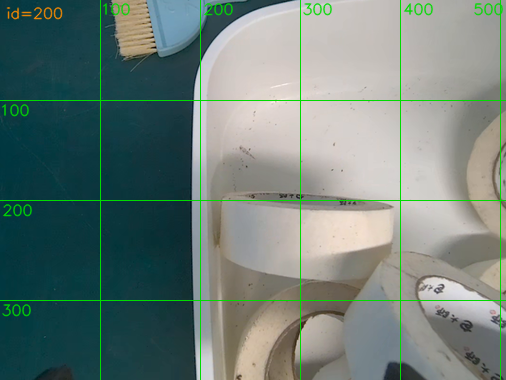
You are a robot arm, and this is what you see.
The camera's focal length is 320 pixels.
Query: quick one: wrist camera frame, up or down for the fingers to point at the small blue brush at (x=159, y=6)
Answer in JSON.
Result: {"value": "up"}
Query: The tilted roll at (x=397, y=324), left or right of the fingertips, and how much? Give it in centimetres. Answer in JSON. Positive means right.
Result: {"right_cm": 6.5}
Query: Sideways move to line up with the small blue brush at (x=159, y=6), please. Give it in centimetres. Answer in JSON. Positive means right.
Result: {"right_cm": -7.7}
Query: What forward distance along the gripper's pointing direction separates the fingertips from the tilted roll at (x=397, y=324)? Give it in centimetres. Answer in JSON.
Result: {"value_cm": 2.6}
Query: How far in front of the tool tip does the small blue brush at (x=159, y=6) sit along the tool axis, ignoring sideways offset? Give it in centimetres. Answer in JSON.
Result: {"value_cm": 32.3}
